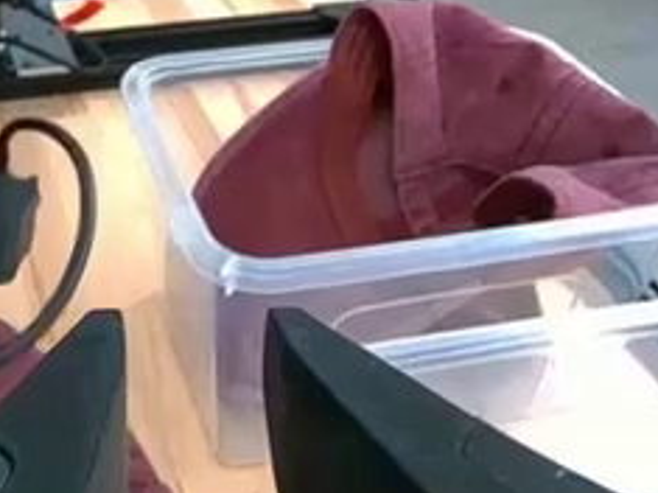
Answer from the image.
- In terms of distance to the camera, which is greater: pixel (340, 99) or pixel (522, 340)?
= pixel (340, 99)
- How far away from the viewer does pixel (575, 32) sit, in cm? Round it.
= 315
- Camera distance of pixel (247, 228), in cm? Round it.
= 50
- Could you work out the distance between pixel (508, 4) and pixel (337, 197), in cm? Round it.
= 294
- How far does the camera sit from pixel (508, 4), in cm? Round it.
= 327
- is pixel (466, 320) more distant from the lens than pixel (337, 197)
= no
